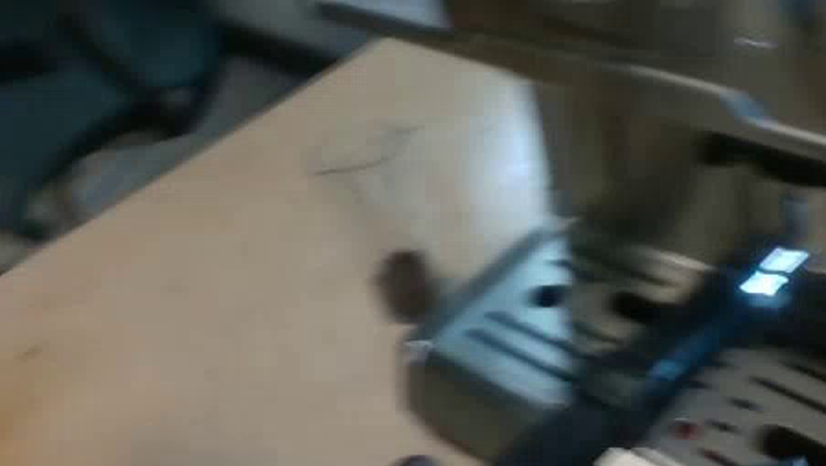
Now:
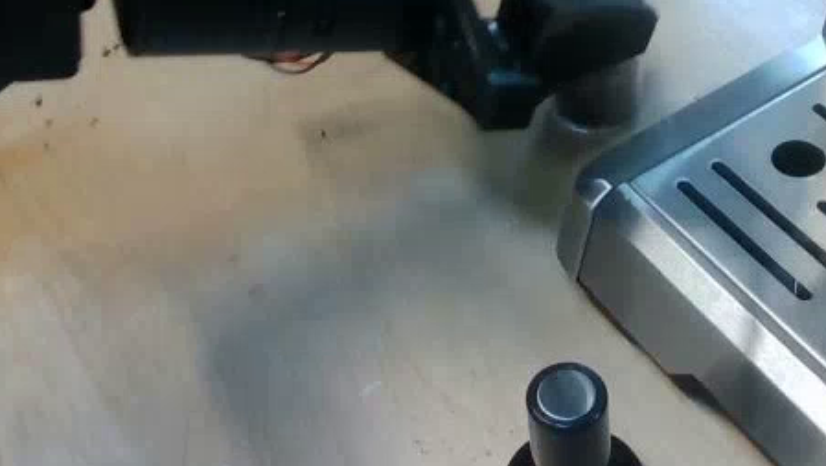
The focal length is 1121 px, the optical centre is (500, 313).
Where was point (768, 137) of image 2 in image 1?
[524, 287]
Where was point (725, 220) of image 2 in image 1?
[505, 346]
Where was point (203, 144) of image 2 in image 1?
[117, 401]
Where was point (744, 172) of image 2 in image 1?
[512, 313]
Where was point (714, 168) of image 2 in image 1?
[490, 316]
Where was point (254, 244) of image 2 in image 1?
[171, 460]
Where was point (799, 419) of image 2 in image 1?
hidden
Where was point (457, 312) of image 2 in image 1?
out of view
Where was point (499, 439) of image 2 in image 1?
out of view
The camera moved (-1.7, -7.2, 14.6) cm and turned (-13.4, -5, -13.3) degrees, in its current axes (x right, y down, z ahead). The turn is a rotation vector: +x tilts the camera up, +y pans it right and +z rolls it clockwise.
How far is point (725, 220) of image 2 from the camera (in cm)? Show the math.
In image 1: (505, 346)
Lens distortion: small
With the camera's turn undone = (505, 346) rotated by (13.4, 5, 13.3) degrees = (627, 94)
Shift in y = 94 − 220 = -126 px
Pixels from centre = 94 − 313 = -219 px
Depth = (focal length × move down − pixels from centre × move ahead) / shift = (1121 × (-7.2) − (-219) × 14.6) / (-126) = (-8071.2 − (-3197.4)) / (-126) = -4873.8 / (-126) = 38.7 cm
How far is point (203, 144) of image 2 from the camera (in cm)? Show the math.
In image 1: (117, 401)
Lens distortion: small
With the camera's turn undone = (117, 401) rotated by (13.4, 5, 13.3) degrees = (238, 61)
Shift in y = 61 − 144 = -83 px
Pixels from centre = 61 − 313 = -252 px
Depth = (focal length × move down − pixels from centre × move ahead) / shift = (1121 × (-7.2) − (-252) × 14.6) / (-83) = (-8071.2 − (-3679.2)) / (-83) = -4392 / (-83) = 52.9 cm
